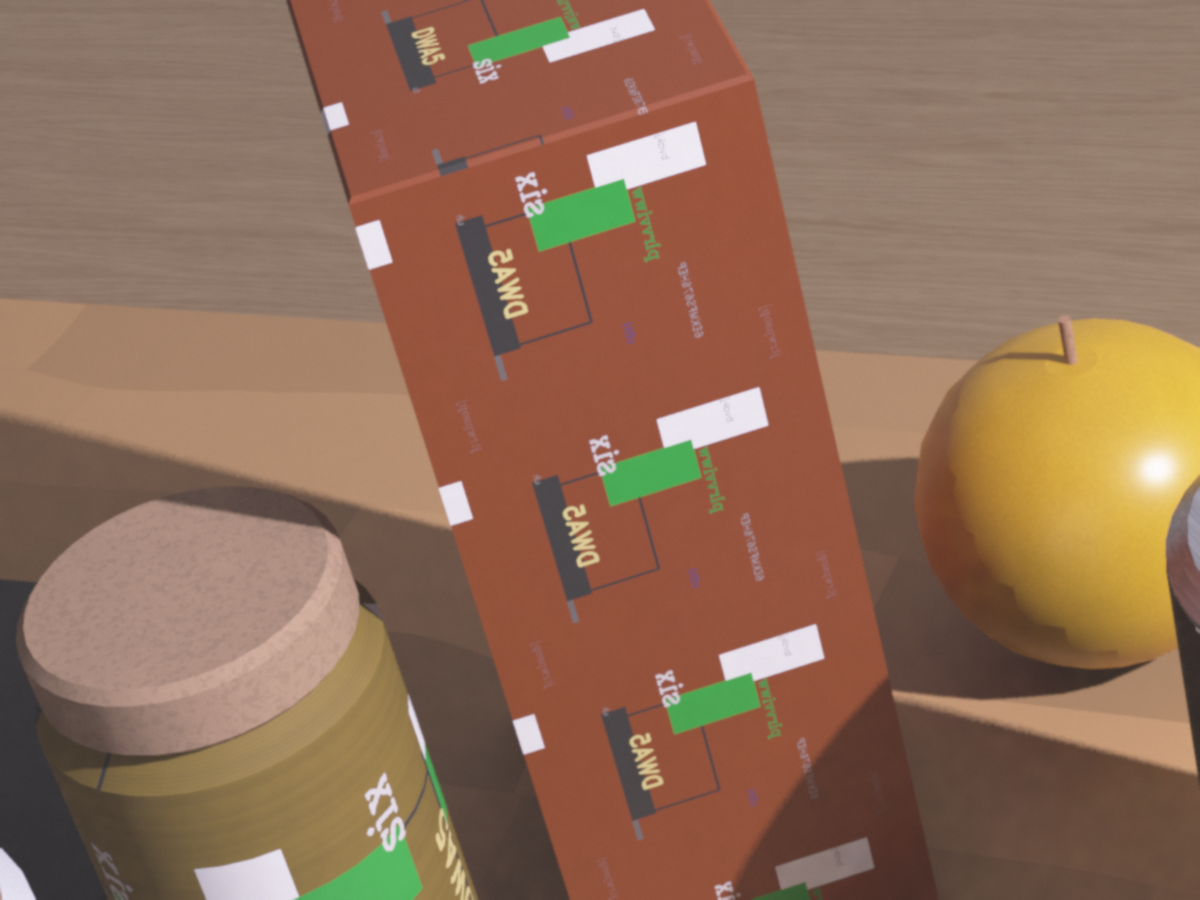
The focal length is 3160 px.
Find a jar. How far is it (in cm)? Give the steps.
Position in the image: (233, 710)
Opposite edges: (59, 787), (399, 671)
Span in the image = √((399 − 59)² + (787 − 671)²) = 359 px
Real span ≈ 6.2 cm
Distance from the camera = focal length × real span ÷ span in the image = 3160 × 6.2 ÷ 359 = 54.6 cm
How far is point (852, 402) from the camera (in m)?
0.743
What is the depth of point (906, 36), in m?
2.732
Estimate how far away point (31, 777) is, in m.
0.683
